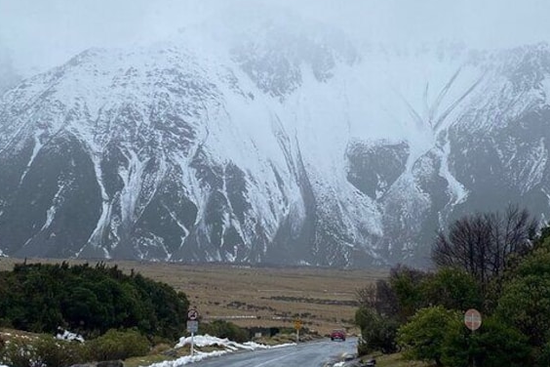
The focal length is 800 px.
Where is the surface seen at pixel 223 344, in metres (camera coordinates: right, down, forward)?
(-3.63, 11.38, 56.66)

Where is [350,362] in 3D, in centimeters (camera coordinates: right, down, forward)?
(360, 852, 3818)

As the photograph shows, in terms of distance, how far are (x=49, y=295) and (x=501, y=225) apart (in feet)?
94.1

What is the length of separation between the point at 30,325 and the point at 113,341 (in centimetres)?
1135

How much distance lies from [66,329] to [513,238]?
88.5ft

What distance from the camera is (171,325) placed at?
6435 cm

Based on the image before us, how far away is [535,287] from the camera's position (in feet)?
88.5

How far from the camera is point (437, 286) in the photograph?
3415cm

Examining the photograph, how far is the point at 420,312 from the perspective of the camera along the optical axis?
30.5 m

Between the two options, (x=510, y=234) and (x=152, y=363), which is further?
(x=510, y=234)

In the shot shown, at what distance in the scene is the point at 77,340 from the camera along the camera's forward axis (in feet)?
147

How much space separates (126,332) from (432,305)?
2126 centimetres

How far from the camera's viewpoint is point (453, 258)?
44311mm

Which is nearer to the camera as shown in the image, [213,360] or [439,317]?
[439,317]

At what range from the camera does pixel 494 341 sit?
84.5 feet

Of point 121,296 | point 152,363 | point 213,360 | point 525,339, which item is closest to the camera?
point 525,339

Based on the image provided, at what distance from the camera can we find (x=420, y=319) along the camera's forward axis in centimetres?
2945

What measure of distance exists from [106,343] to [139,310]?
20.8 meters

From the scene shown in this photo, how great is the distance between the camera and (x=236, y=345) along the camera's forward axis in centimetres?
5921

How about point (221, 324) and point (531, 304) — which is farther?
point (221, 324)

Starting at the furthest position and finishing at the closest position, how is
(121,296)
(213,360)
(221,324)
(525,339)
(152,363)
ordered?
1. (221,324)
2. (121,296)
3. (213,360)
4. (152,363)
5. (525,339)

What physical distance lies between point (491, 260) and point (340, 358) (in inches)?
411

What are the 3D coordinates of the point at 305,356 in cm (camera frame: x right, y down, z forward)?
(181, 1023, 4730)
